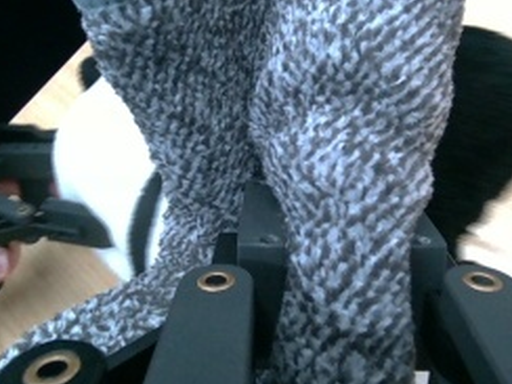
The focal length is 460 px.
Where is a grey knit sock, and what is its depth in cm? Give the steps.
Location: (351, 103)
Edge pixels: (265, 167), (429, 189)
Span in pixels = sqrt((429 - 265)^2 + (189 - 167)^2) = 165 px
Real span: about 2.9 cm
Distance = focal length * real span / span in pixels = 460 * 2.9 / 165 = 8.1 cm
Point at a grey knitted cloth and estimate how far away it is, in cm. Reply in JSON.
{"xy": [284, 95], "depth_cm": 8.1}
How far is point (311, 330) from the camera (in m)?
0.07
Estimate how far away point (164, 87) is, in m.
0.09
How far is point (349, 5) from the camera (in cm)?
7.4
